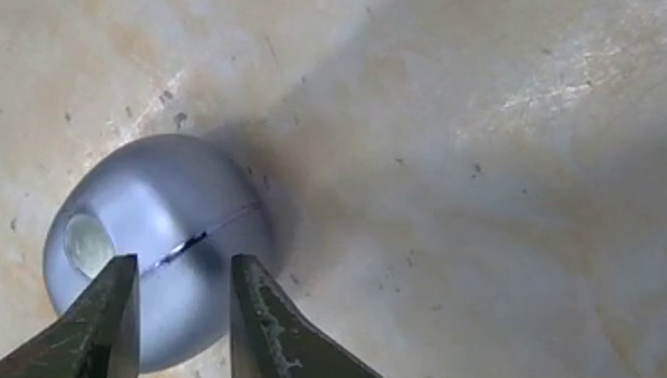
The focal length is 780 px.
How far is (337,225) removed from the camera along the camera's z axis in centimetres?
16.5

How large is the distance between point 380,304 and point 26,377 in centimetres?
9.0

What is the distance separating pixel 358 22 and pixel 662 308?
0.233 ft

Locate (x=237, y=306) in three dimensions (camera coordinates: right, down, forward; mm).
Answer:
(-16, 19, 126)

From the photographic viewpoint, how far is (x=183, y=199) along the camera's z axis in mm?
151

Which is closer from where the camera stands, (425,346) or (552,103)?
(552,103)

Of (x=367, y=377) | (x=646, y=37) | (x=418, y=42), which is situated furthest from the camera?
(x=418, y=42)

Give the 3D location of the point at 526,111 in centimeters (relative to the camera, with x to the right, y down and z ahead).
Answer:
(3.2, -1.3, 13.7)

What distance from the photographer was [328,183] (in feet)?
0.537

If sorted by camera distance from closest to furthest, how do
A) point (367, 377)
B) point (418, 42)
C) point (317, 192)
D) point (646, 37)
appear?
point (367, 377)
point (646, 37)
point (418, 42)
point (317, 192)

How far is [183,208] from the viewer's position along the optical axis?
151 mm

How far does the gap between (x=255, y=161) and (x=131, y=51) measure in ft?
0.151

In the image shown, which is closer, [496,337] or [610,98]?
[610,98]

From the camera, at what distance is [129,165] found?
6.14 inches

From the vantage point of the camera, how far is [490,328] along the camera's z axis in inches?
5.92

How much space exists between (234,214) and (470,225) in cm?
4.5

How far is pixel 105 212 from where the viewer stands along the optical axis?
0.158m

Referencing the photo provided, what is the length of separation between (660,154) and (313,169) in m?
0.065

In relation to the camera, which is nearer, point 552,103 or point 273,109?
point 552,103

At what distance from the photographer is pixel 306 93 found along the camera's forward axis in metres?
0.162

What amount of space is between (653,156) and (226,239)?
0.248ft

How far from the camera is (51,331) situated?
100 millimetres

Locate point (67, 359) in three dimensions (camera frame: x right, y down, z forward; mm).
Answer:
(-32, 20, 90)
